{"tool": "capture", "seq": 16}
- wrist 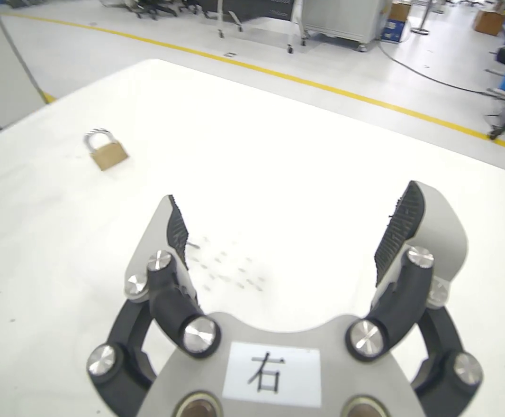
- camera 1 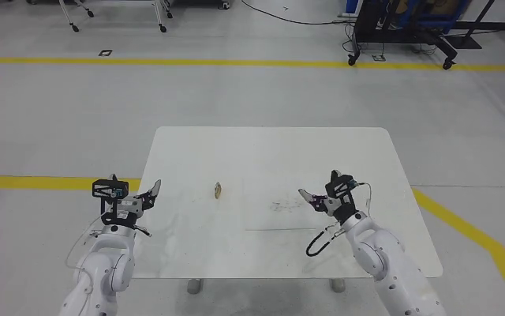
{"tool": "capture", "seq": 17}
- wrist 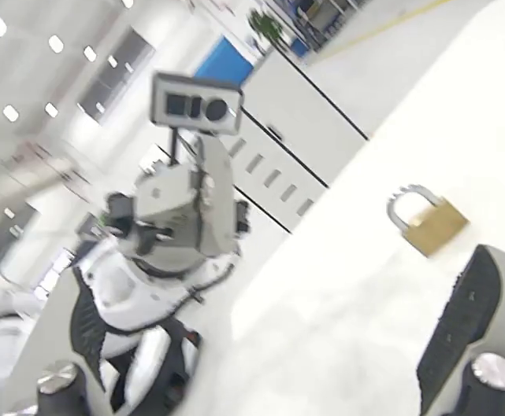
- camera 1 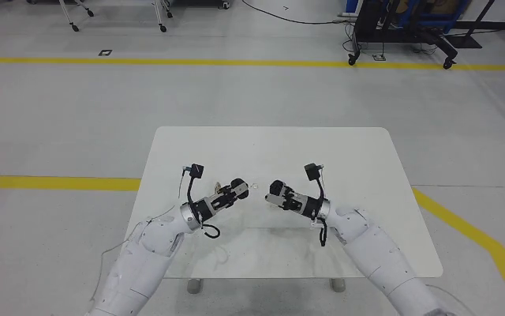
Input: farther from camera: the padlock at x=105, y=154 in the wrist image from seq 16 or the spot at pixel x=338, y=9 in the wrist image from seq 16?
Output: The spot at pixel x=338, y=9 in the wrist image from seq 16.
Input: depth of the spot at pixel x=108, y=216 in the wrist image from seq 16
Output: Approximately 31 cm.
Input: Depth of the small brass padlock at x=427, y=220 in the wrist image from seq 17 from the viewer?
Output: Approximately 30 cm.
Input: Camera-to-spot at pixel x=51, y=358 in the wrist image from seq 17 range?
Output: Approximately 9 cm.
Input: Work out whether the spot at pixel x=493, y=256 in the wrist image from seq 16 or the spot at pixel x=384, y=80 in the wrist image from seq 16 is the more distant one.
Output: The spot at pixel x=384, y=80 in the wrist image from seq 16.
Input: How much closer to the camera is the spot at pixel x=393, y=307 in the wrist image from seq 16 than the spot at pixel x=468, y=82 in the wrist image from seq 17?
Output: 38 cm.
